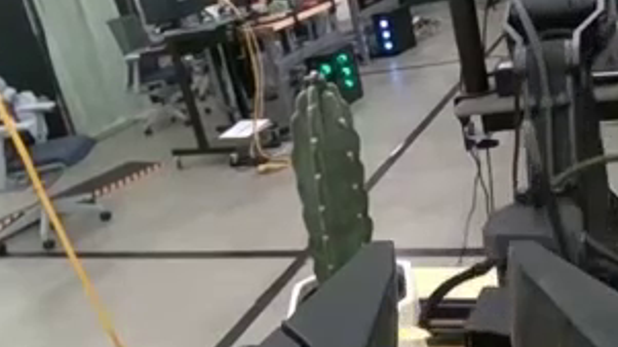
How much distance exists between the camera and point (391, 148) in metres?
3.918

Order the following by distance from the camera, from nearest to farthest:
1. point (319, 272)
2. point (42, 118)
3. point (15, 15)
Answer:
1. point (319, 272)
2. point (42, 118)
3. point (15, 15)

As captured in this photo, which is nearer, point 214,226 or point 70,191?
point 214,226

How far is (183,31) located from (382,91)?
61.88 inches

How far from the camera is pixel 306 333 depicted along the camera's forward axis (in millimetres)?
74

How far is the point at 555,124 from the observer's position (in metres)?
0.490

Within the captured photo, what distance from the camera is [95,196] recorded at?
421.0cm

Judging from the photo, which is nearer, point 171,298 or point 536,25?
point 536,25

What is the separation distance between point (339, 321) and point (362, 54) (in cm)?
541.6

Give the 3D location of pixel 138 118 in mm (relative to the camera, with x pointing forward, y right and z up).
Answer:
(5625, -1380, 462)

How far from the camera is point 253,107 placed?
496.0cm

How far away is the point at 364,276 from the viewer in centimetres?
8.9

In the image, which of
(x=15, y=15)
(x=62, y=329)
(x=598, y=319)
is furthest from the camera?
(x=15, y=15)

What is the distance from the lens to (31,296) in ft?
10.369

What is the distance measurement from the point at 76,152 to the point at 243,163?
108.9 cm

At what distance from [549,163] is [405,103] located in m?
4.268

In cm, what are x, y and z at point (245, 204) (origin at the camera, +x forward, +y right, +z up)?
(372.7, -33.8, -16.6)

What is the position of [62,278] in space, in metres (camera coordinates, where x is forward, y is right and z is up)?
(3.286, -1.147, -0.489)

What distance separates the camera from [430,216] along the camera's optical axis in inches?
117.46

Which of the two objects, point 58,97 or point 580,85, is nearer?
point 580,85

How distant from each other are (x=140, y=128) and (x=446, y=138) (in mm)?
2729

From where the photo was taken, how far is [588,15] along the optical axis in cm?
52.2

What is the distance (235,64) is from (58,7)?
137.9cm
